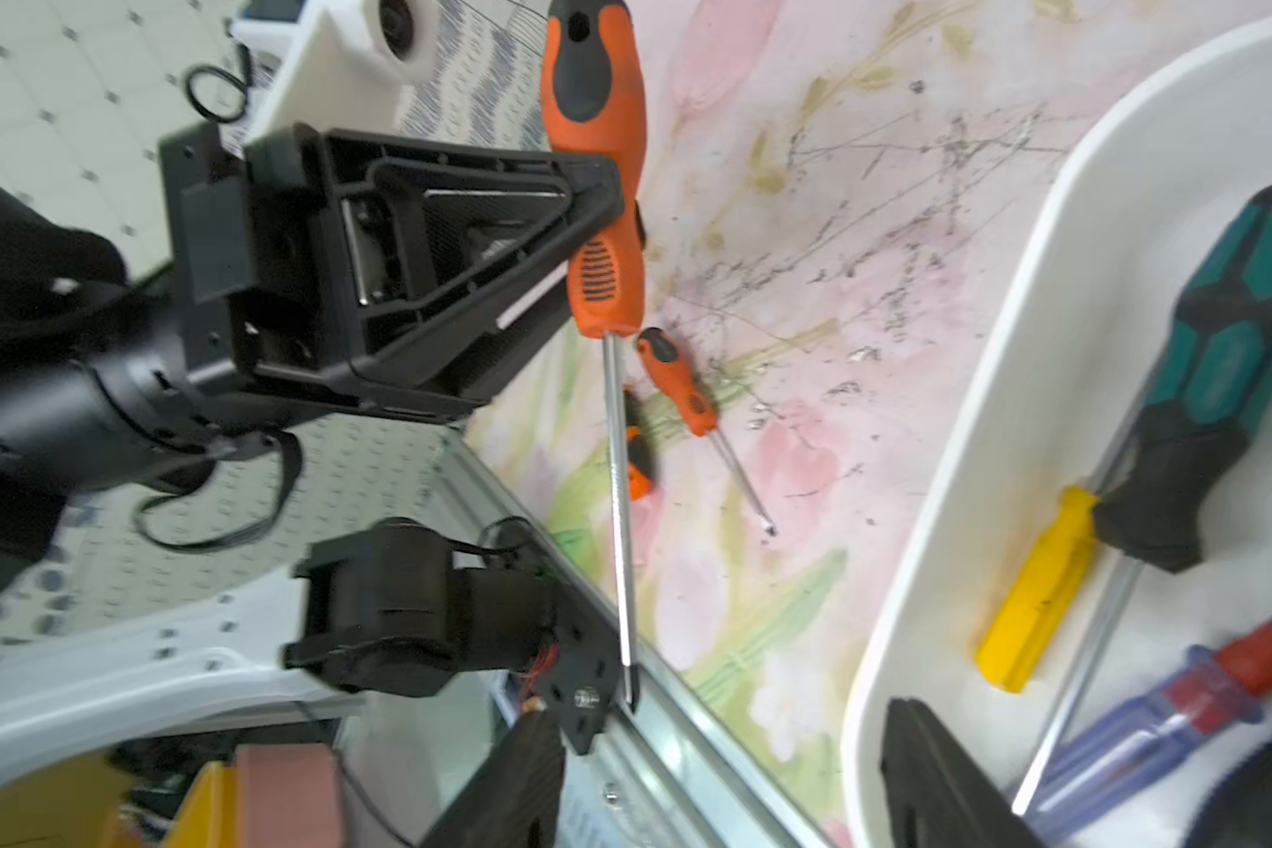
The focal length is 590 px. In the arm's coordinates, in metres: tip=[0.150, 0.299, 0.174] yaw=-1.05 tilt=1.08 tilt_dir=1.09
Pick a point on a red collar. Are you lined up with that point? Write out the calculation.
Red collar: at (1271, 655)
Where the gripper would land if lowered straight down: (1059, 691)
Gap right in the image: about 0.059 m
Gap up in the image: about 0.012 m
Image right, in the arm's axes = (cos(yaw), sin(yaw)) = (cos(-1.05), sin(-1.05)) = (0.498, -0.867)
Image up, in the arm's axes = (-sin(yaw), cos(yaw)) = (0.867, 0.498)
Move = gap right * image right + gap up * image up = 0.059 * (0.498, -0.867) + 0.012 * (0.867, 0.498) = (0.040, -0.045) m
Target = tip + move = (0.150, 0.299) + (0.040, -0.045) = (0.190, 0.254) m
Distance to move = sqrt(0.040^2 + (-0.045)^2) = 0.060 m
Lined up (within 0.02 m)? 0.060 >= 0.02, so no
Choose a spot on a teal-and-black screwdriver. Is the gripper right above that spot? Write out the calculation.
Teal-and-black screwdriver: at (1232, 359)
Where the gripper would land if lowered straight down: (1059, 691)
Gap right in the image: about 0.070 m
Gap up in the image: about 0.082 m
Image right, in the arm's axes = (cos(yaw), sin(yaw)) = (cos(-1.05), sin(-1.05)) = (0.498, -0.867)
Image up, in the arm's axes = (-sin(yaw), cos(yaw)) = (0.867, 0.498)
Move = gap right * image right + gap up * image up = 0.070 * (0.498, -0.867) + 0.082 * (0.867, 0.498) = (0.106, -0.020) m
Target = tip + move = (0.150, 0.299) + (0.106, -0.020) = (0.256, 0.279) m
Distance to move = sqrt(0.106^2 + (-0.020)^2) = 0.108 m
Lined up (within 0.02 m)? 0.108 >= 0.02, so no
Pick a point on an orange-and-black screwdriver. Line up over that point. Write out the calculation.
Orange-and-black screwdriver: at (593, 65)
Where the gripper would land if lowered straight down: (1059, 691)
Gap right in the image: about -0.042 m
Gap up in the image: about 0.160 m
Image right, in the arm's axes = (cos(yaw), sin(yaw)) = (cos(-1.05), sin(-1.05)) = (0.498, -0.867)
Image up, in the arm's axes = (-sin(yaw), cos(yaw)) = (0.867, 0.498)
Move = gap right * image right + gap up * image up = -0.042 * (0.498, -0.867) + 0.160 * (0.867, 0.498) = (0.118, 0.116) m
Target = tip + move = (0.150, 0.299) + (0.118, 0.116) = (0.268, 0.415) m
Distance to move = sqrt(0.118^2 + 0.116^2) = 0.165 m
Lined up already (within 0.02 m)? 0.165 >= 0.02, so no
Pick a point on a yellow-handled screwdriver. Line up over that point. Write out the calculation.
Yellow-handled screwdriver: at (1036, 587)
Where the gripper would land if lowered straight down: (1059, 691)
Gap right in the image: about 0.004 m
Gap up in the image: about 0.031 m
Image right, in the arm's axes = (cos(yaw), sin(yaw)) = (cos(-1.05), sin(-1.05)) = (0.498, -0.867)
Image up, in the arm's axes = (-sin(yaw), cos(yaw)) = (0.867, 0.498)
Move = gap right * image right + gap up * image up = 0.004 * (0.498, -0.867) + 0.031 * (0.867, 0.498) = (0.029, 0.012) m
Target = tip + move = (0.150, 0.299) + (0.029, 0.012) = (0.179, 0.311) m
Distance to move = sqrt(0.029^2 + 0.012^2) = 0.031 m
Lined up already (within 0.02 m)? 0.031 >= 0.02, so no
